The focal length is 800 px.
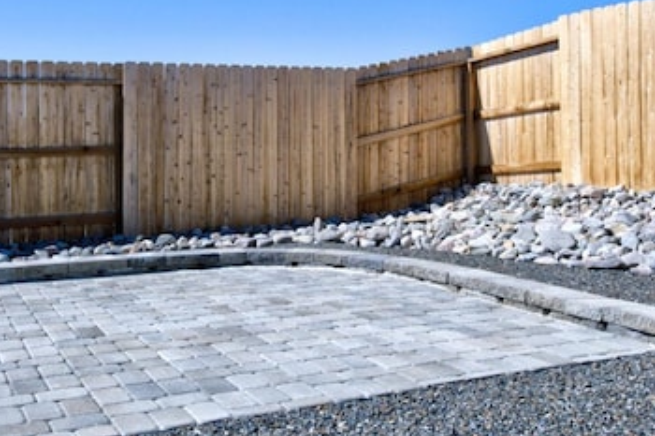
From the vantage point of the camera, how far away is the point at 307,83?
377 inches

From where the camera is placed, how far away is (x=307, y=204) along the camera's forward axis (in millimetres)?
9668

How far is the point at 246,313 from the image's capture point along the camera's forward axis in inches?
210

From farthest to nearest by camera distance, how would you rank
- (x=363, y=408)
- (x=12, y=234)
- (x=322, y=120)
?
(x=322, y=120)
(x=12, y=234)
(x=363, y=408)

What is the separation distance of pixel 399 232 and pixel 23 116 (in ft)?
13.8

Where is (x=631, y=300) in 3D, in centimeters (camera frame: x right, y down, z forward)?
(201, 54, 555)

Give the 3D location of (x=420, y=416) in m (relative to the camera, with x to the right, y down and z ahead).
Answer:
(0.36, 0.78, 3.27)

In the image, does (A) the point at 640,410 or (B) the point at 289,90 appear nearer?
(A) the point at 640,410

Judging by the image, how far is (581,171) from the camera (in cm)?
945

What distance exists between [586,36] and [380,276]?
13.6 feet

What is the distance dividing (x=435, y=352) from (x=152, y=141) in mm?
5323

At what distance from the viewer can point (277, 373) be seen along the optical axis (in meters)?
3.88

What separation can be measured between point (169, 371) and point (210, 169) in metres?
5.40

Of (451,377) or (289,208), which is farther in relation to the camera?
(289,208)

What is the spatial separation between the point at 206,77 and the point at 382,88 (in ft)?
7.89

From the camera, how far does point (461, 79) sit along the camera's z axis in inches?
431

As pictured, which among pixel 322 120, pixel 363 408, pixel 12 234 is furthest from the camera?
pixel 322 120

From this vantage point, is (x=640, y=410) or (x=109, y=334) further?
(x=109, y=334)

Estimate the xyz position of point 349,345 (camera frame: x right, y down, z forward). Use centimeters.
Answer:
(11, 69, 445)

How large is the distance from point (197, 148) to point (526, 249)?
3.74 metres

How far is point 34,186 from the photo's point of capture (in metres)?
8.22

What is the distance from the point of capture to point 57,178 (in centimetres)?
834

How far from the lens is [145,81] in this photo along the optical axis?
28.5ft
